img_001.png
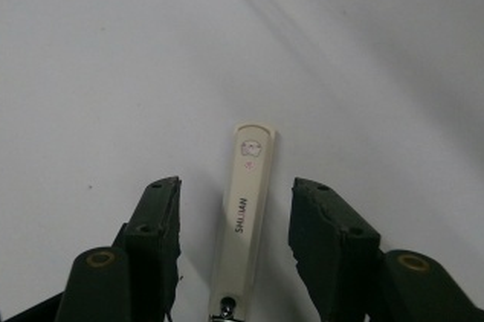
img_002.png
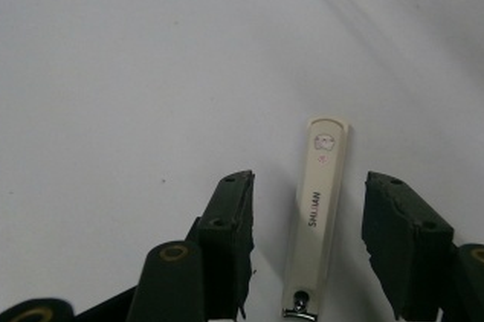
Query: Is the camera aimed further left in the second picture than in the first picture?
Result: yes
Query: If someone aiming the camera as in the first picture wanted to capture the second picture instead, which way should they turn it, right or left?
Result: left
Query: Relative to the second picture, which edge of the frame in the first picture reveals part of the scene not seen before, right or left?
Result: right
